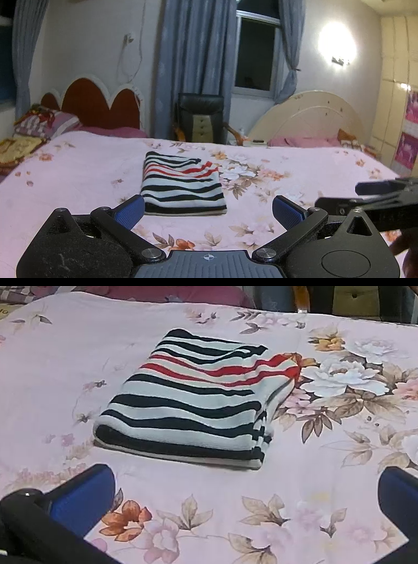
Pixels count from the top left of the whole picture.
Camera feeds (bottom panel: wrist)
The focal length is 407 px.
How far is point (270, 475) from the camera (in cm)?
44.9
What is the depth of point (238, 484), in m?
0.440
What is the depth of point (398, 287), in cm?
166.2
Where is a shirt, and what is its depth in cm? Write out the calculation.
Location: (198, 398)
Opposite edges: (123, 383), (274, 415)
Apparent size = √((274 - 123)² + (415 - 383)²) = 154 px
Real size ≈ 21.1 cm
Depth = focal length · real size / apparent size = 407 · 21.1 / 154 = 55.8 cm
